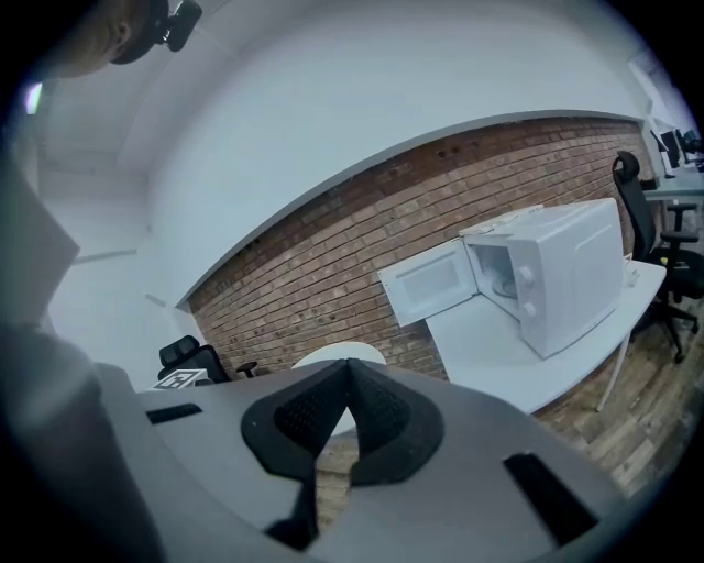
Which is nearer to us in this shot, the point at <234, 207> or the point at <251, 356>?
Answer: It looks like the point at <234, 207> is nearer.
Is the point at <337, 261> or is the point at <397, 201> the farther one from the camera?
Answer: Probably the point at <337, 261>.
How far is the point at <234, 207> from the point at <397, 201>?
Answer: ~84.6cm
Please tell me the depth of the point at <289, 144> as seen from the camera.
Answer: Close to 61.9cm.
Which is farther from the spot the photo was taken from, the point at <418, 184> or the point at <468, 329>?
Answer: The point at <418, 184>, I'd say.
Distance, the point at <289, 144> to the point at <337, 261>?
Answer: roughly 60.9cm
